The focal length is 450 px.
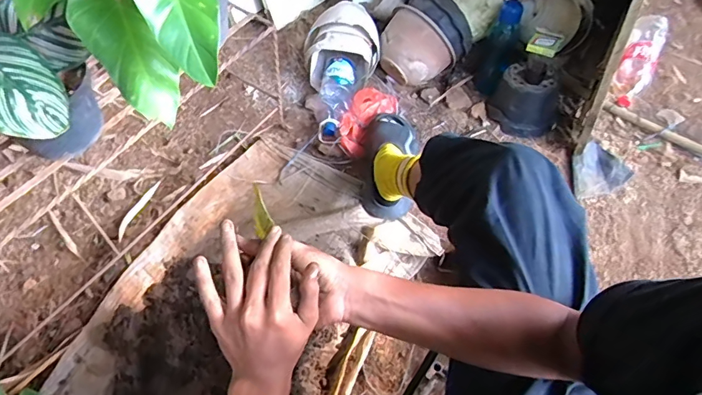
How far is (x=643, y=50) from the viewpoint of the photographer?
1.187 m

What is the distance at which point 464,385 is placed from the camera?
570mm

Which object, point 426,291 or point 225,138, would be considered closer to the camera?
point 426,291

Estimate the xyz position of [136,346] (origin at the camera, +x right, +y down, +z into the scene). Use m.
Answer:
(-0.379, 0.264, 0.798)

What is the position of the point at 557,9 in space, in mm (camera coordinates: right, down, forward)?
(551, -502, 1204)

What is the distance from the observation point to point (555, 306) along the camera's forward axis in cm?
47.1

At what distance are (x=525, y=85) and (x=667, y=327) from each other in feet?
2.790

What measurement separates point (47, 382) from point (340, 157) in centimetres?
72.9

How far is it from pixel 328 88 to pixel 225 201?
1.332ft

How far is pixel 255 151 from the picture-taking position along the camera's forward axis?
1103 millimetres

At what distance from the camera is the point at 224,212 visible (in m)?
0.989

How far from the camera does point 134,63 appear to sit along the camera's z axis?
1.738 feet

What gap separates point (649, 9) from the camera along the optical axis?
138.7 centimetres

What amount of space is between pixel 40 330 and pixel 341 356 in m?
0.569

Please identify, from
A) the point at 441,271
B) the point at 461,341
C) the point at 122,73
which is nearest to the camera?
the point at 461,341

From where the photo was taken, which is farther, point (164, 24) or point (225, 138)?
point (225, 138)

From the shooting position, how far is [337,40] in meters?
1.132

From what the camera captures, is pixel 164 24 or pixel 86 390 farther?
pixel 86 390

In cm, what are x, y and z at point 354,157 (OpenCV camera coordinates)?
(0.8, -9.5, 108.2)

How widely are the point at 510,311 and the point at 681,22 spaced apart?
1.320 m

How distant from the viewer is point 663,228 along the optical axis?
98.1 centimetres

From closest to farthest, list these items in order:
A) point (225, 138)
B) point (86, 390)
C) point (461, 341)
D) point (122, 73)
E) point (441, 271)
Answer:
point (461, 341)
point (122, 73)
point (86, 390)
point (441, 271)
point (225, 138)

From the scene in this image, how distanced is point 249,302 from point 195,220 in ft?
2.067
